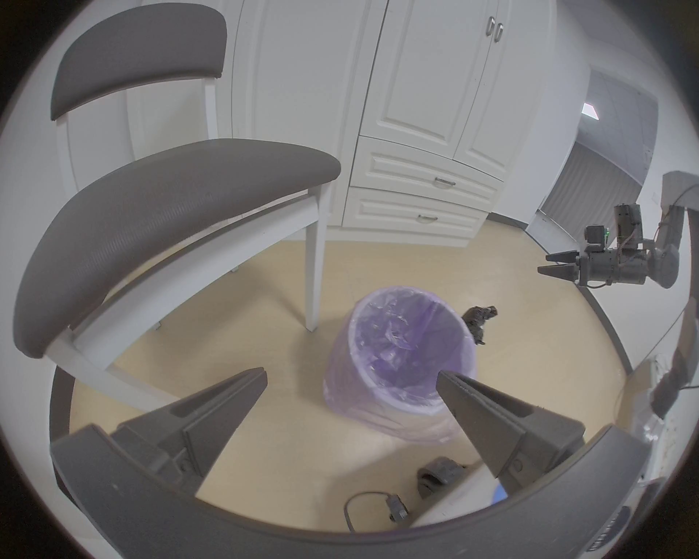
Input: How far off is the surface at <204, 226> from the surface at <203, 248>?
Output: Somewhere around 3.0 cm.
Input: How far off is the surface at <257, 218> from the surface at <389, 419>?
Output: Somewhere around 29.5 cm.
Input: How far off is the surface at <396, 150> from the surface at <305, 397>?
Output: Somewhere around 80.3 cm.
